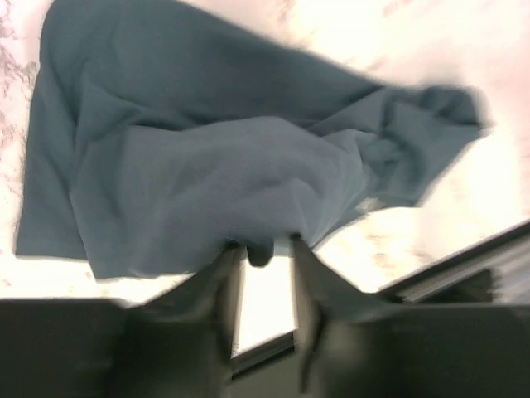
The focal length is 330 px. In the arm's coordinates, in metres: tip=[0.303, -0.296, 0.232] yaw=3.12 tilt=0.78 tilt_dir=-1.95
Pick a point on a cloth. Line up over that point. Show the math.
Cloth: pixel (168, 104)
Where the gripper would land: (264, 239)
Gap right in the image ≈ -0.033 m
Gap up in the image ≈ 0.086 m
Image right, in the arm's axes = (cos(yaw), sin(yaw)) = (cos(3.12), sin(3.12)) = (-1.000, 0.022)
Image up, in the arm's axes = (-sin(yaw), cos(yaw)) = (-0.022, -1.000)
Move = gap right * image right + gap up * image up = -0.033 * (-1.000, 0.022) + 0.086 * (-0.022, -1.000) = (0.031, -0.087) m
New position = tip + move = (0.303, -0.296) + (0.031, -0.087) = (0.334, -0.383) m
Length of the move = sqrt(0.031^2 + (-0.087)^2) = 0.092 m
Lined up to begin with (within 0.02 m)? 0.092 >= 0.02, so no
